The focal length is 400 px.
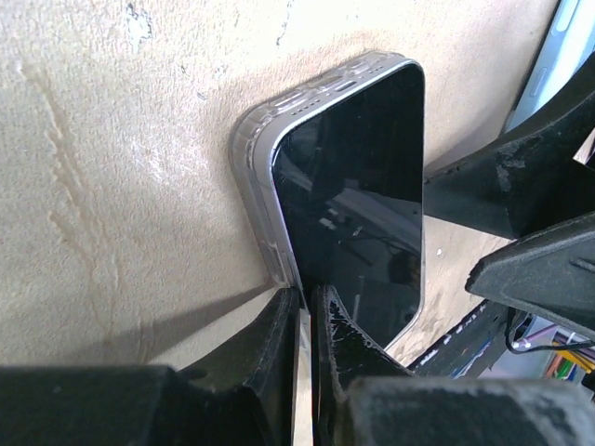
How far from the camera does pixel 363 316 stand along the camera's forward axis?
17.4 centimetres

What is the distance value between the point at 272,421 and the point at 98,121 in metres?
0.077

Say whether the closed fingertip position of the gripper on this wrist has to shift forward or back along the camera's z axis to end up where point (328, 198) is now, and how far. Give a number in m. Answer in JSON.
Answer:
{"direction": "back", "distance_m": 0.018}

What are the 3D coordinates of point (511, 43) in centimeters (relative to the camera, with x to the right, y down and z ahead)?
(11.7, -9.8, 20.9)

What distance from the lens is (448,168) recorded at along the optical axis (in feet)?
0.596

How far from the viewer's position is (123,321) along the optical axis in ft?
0.393

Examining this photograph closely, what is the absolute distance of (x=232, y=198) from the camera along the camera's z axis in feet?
0.421

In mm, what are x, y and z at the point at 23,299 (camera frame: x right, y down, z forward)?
(-65, 18, 100)

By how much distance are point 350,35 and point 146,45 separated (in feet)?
0.225

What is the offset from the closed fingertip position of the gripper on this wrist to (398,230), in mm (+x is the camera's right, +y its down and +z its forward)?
(38, -23, 17)

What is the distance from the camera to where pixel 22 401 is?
3.3 cm

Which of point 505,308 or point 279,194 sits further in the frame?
point 505,308

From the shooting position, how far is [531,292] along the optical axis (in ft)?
0.445

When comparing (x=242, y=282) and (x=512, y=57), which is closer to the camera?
(x=242, y=282)

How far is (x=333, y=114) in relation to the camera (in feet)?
0.388

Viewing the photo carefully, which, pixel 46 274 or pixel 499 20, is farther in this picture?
pixel 499 20

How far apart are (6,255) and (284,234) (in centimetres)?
6.8

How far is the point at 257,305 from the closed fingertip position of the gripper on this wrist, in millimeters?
21

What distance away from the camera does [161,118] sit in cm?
10.5

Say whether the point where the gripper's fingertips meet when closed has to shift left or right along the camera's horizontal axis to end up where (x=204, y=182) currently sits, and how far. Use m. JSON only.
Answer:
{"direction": "left", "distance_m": 0.031}

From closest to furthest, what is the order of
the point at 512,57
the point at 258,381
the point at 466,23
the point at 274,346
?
1. the point at 258,381
2. the point at 274,346
3. the point at 466,23
4. the point at 512,57

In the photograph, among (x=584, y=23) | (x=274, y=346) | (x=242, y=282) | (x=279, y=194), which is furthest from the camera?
(x=584, y=23)

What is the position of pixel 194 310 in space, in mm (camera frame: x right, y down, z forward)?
(-34, 29, 136)

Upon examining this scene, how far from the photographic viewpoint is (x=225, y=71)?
0.111 meters

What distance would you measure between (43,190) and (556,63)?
267 mm

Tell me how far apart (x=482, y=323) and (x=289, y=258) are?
1.022 feet

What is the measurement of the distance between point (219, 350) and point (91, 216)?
0.156ft
